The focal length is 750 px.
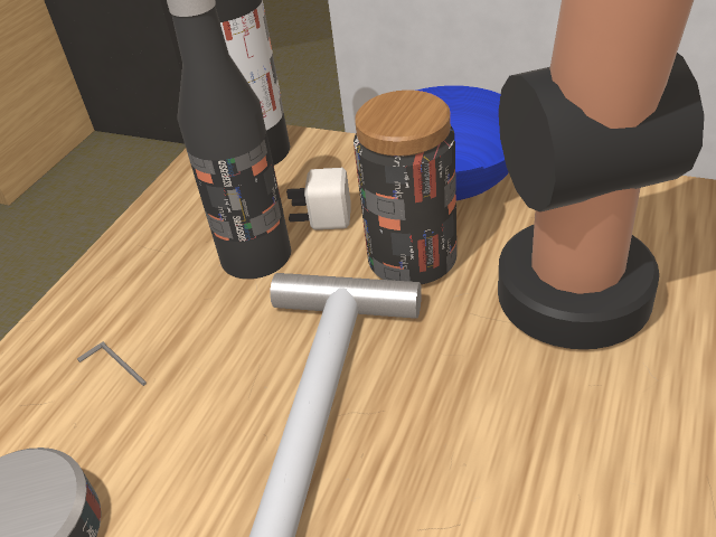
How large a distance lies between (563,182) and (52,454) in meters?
0.34

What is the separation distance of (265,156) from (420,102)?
0.392 feet

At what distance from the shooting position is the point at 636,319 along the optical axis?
19.93 inches

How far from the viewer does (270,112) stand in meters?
0.69

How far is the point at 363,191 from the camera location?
0.54 meters

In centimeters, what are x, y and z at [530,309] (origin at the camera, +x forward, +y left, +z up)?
(51.0, -11.7, -2.8)

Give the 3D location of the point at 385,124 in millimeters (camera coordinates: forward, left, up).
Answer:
(505, -18, 97)

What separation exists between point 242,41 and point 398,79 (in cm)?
47.6

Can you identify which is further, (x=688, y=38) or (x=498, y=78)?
(x=498, y=78)

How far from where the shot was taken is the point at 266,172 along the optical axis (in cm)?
55.9

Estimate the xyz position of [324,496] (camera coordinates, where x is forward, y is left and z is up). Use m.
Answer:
(0.455, 0.020, -0.138)

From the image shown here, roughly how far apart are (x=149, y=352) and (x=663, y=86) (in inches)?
15.34

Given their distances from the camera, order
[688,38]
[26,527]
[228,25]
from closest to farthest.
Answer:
[26,527] < [228,25] < [688,38]

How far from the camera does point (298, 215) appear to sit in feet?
2.10

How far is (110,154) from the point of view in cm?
197.6

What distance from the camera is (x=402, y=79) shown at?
3.539 ft

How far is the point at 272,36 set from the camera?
241.5 centimetres

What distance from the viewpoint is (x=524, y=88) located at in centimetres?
43.5

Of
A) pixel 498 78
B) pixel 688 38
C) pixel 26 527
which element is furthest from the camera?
pixel 498 78

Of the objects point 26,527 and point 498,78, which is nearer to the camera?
point 26,527

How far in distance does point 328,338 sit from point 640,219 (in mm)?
283

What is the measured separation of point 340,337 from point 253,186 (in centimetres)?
13.0

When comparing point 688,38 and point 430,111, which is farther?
point 688,38
